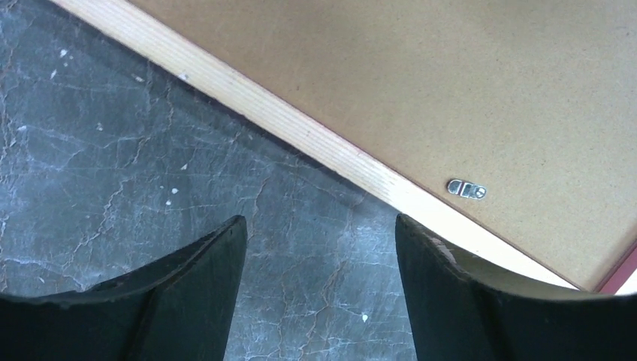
distance camera to point column 598, row 241 (inches): 7.6
point column 80, row 256 distance to camera (inches): 6.6
farthest of point column 562, row 252 and point column 222, row 235: point column 562, row 252
point column 332, row 327 depth value (inches): 7.7
point column 195, row 213 distance from lens (inches): 6.7
Euclidean distance point column 222, row 235 to point column 80, row 256 (inches): 4.3
point column 395, row 298 depth (from camera) (inches): 7.8
